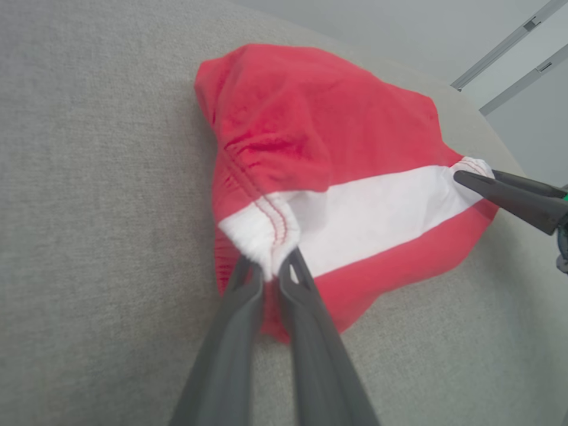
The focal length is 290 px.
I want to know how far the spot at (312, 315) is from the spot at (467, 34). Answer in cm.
100.7

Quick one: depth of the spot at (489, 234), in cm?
28.1

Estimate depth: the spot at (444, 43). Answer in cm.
78.5

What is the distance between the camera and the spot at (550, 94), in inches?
33.3

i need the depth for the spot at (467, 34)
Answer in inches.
30.7

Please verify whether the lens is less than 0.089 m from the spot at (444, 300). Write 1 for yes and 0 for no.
0

